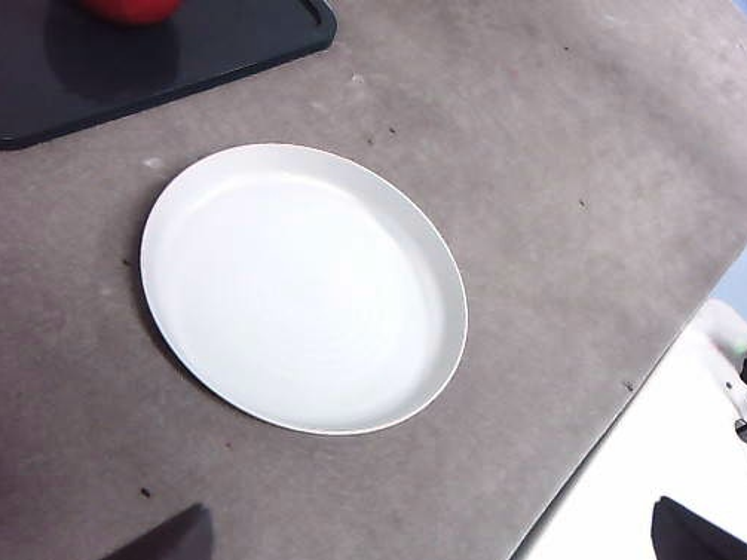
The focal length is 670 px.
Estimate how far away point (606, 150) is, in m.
0.601
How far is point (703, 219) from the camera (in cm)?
62.2
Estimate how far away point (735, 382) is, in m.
0.543
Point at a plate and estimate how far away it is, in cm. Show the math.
Position in the image: (302, 288)
Edges: (150, 212), (456, 365)
Span in the image = sqrt((456 - 150)^2 + (365 - 212)^2) = 342 px
Real span ≈ 18.7 cm
Distance = focal length * real span / span in the image = 670 * 18.7 / 342 = 36.6 cm
